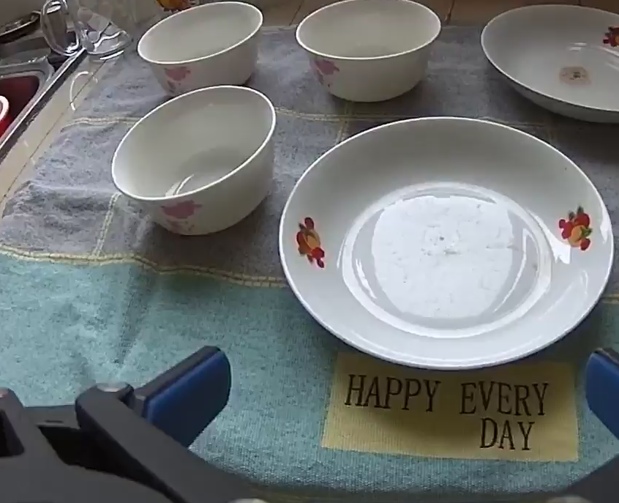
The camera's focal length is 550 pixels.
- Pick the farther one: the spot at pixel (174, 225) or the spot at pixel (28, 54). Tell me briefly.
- Farther: the spot at pixel (28, 54)
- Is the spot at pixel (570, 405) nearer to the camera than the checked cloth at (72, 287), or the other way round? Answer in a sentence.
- The spot at pixel (570, 405) is the nearer one.
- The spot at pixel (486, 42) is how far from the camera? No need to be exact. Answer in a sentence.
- The depth is 399 mm.
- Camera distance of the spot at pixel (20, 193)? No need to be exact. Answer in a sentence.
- The depth is 395 mm.
